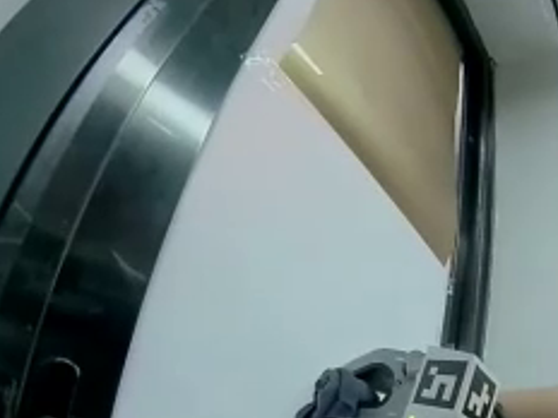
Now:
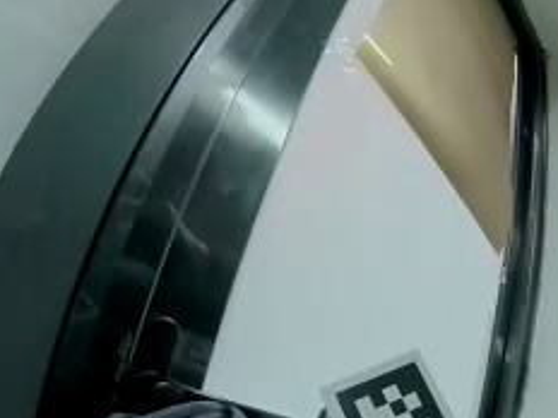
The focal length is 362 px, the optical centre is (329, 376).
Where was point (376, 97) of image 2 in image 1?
[302, 109]
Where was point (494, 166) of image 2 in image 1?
[436, 176]
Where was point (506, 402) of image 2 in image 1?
hidden
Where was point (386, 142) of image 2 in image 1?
[314, 156]
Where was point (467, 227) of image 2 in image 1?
[408, 238]
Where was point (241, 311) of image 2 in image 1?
[151, 343]
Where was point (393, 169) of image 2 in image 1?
[322, 183]
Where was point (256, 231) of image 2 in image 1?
[164, 258]
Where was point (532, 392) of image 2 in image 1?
hidden
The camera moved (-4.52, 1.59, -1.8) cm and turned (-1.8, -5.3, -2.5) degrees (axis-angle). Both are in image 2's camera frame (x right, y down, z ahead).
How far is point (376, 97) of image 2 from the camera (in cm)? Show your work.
In image 1: (302, 109)
Lens distortion: too large to triangulate
Depth by eye ≈ 42.0 cm
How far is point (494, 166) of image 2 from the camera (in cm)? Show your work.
In image 1: (436, 176)
Lens distortion: too large to triangulate
Depth by eye ≈ 69.6 cm
